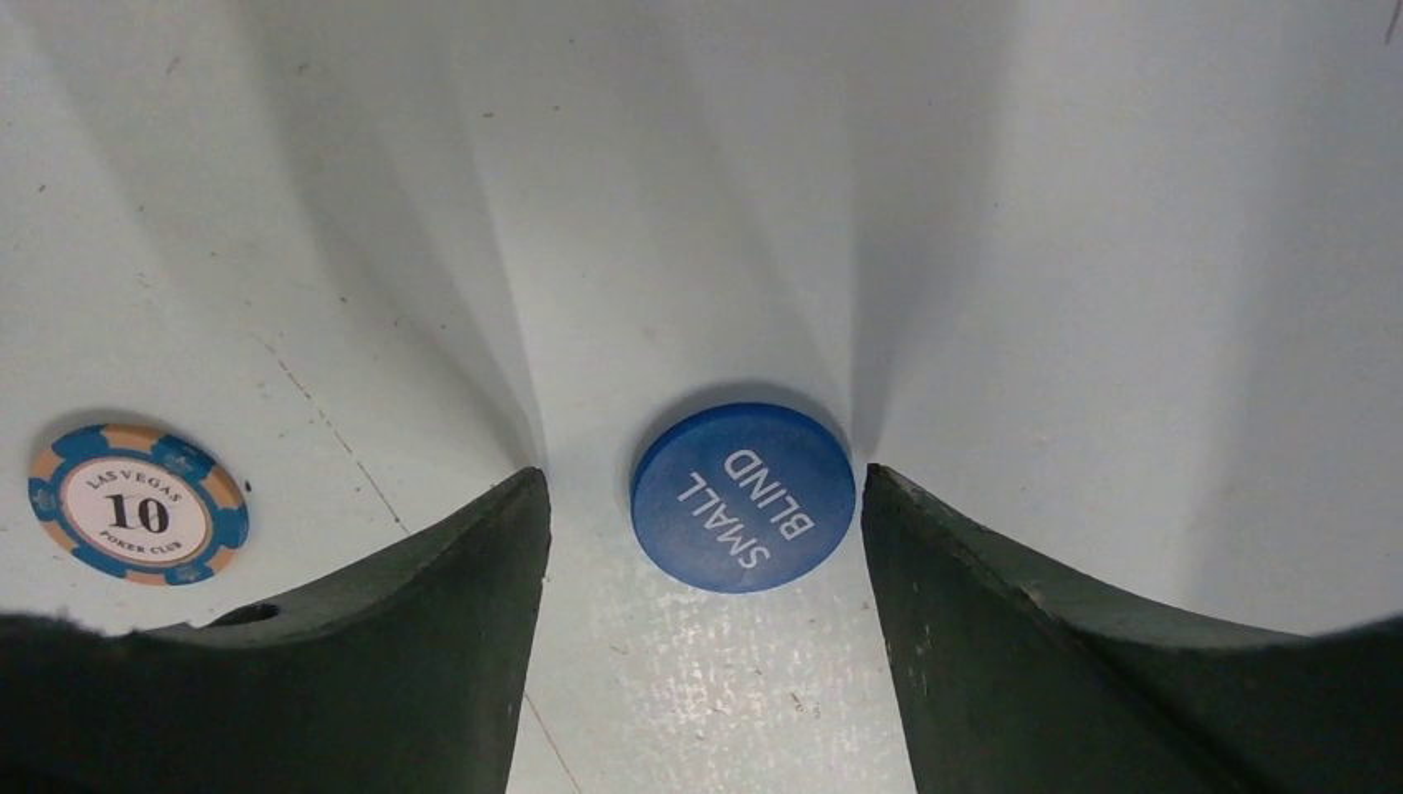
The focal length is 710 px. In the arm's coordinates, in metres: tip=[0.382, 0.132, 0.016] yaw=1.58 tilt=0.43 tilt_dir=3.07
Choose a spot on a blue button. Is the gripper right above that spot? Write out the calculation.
Blue button: at (743, 478)
Spot straight below the gripper: (704, 481)
Offset right in the picture: about 0.008 m
Offset up in the picture: about 0.001 m
Picture right, in the arm's axes = (cos(yaw), sin(yaw)) = (cos(1.58), sin(1.58)) = (-0.009, 1.000)
Picture up, in the arm's axes = (-sin(yaw), cos(yaw)) = (-1.000, -0.009)
Move = offset right * picture right + offset up * picture up = 0.008 * (-0.009, 1.000) + 0.001 * (-1.000, -0.009) = (-0.001, 0.008) m
New position = tip + move = (0.382, 0.132) + (-0.001, 0.008) = (0.381, 0.140) m
Distance to move = sqrt((-0.001)^2 + 0.008^2) = 0.008 m
Lined up (within 0.02 m)? 0.008 < 0.02, so yes
